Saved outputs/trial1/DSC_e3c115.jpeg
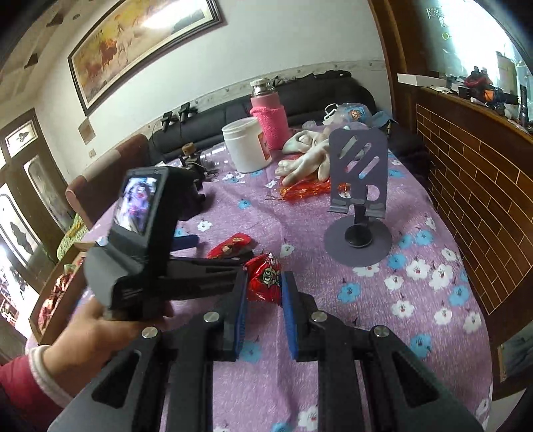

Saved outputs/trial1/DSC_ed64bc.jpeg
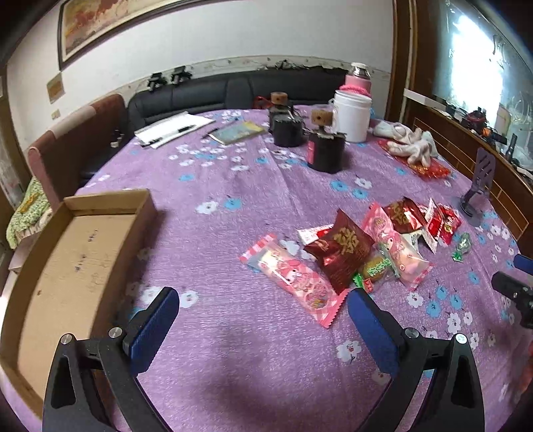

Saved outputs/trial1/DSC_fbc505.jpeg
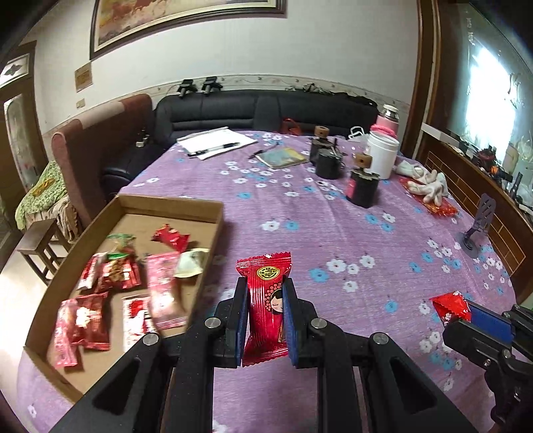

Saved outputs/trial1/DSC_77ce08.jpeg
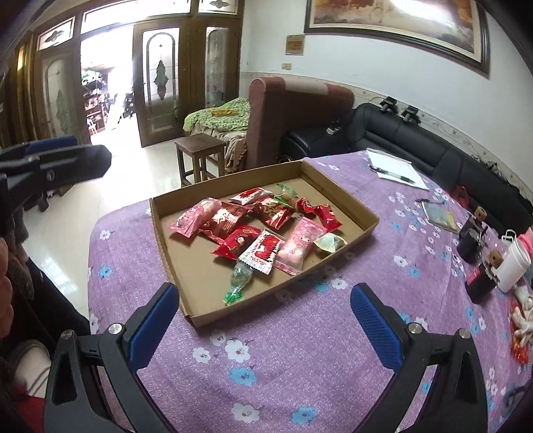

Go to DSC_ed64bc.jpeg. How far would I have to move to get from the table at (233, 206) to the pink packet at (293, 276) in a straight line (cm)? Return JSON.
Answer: {"value_cm": 12.4}
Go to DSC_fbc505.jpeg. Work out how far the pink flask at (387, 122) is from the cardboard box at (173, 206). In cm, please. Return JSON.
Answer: {"value_cm": 57.0}
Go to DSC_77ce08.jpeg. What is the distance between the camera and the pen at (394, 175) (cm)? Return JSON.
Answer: {"value_cm": 49.4}
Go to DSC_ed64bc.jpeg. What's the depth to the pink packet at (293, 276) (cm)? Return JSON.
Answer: {"value_cm": 15.9}
